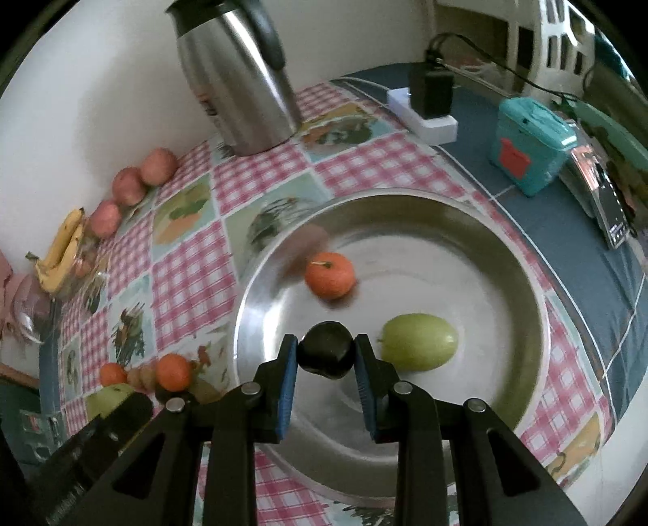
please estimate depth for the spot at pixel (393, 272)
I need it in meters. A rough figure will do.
0.19 m
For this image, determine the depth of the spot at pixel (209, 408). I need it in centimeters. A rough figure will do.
7 cm
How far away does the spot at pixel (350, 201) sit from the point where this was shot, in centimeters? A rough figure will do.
19 cm
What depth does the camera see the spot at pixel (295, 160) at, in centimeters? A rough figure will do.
28 cm
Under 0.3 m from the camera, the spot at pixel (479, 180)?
Yes
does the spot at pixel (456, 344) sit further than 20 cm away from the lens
No
